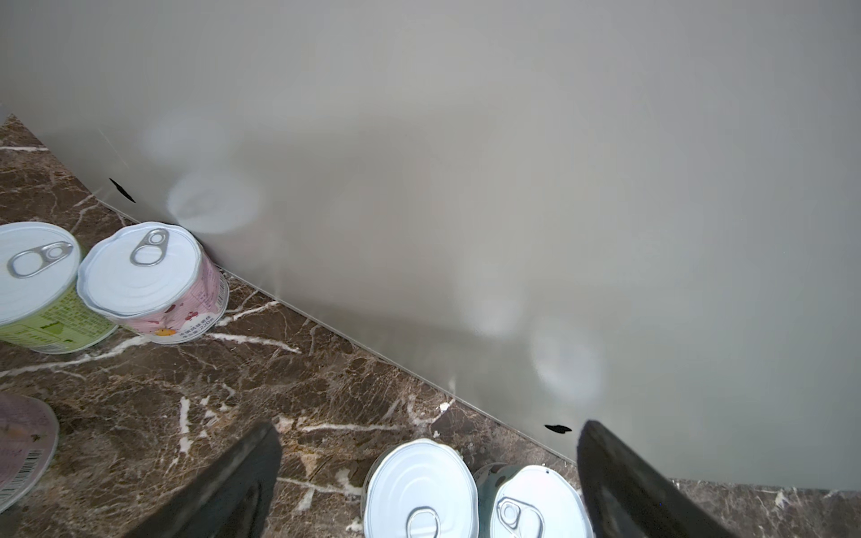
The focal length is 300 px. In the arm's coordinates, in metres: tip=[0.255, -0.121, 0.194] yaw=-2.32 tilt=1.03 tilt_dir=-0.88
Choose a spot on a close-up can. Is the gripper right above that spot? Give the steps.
Close-up can: pixel (419, 496)
Spot straight below the gripper: (382, 457)
Gap right in the picture ≈ 0.025 m
Gap up in the picture ≈ -0.021 m
Picture right, in the arm's axes = (cos(yaw), sin(yaw)) = (cos(-2.32), sin(-2.32)) = (-0.681, -0.732)
Picture up, in the arm's axes = (-sin(yaw), cos(yaw)) = (0.732, -0.681)
Move = gap right × picture right + gap up × picture up = 0.025 × (-0.681, -0.732) + (-0.021) × (0.732, -0.681) = (-0.032, -0.004) m
Goal = tip + move = (0.255, -0.121) + (-0.032, -0.004) = (0.223, -0.125) m
Length of the move = √((-0.032)² + (-0.004)²) = 0.032 m
Lined up (within 0.02 m)? 0.032 ≥ 0.02, so no
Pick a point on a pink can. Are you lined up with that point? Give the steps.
Pink can: pixel (150, 281)
Spot straight below the gripper: (382, 457)
Gap right in the picture ≈ -0.177 m
Gap up in the picture ≈ 0.105 m
Picture right, in the arm's axes = (cos(yaw), sin(yaw)) = (cos(-2.32), sin(-2.32)) = (-0.681, -0.732)
Picture up, in the arm's axes = (-sin(yaw), cos(yaw)) = (0.732, -0.681)
Move = gap right × picture right + gap up × picture up = -0.177 × (-0.681, -0.732) + 0.105 × (0.732, -0.681) = (0.197, 0.058) m
Goal = tip + move = (0.255, -0.121) + (0.197, 0.058) = (0.452, -0.063) m
Length of the move = √(0.197² + 0.058²) = 0.205 m
Lined up (within 0.02 m)? 0.205 ≥ 0.02, so no
